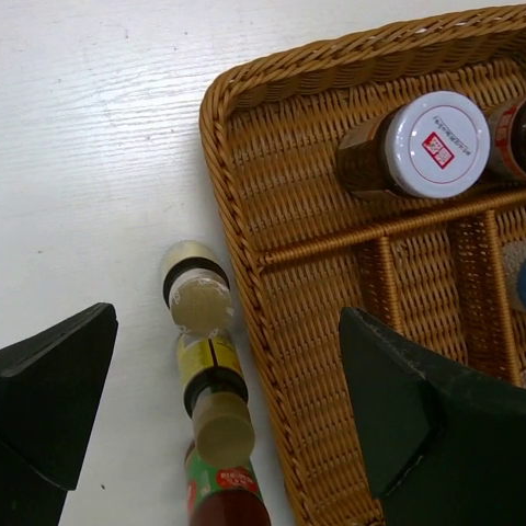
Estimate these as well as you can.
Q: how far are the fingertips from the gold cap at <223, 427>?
Approx. 0.074 metres
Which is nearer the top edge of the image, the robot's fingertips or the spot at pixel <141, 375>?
The robot's fingertips
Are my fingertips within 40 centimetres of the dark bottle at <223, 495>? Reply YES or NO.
YES
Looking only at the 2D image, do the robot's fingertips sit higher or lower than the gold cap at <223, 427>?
Higher
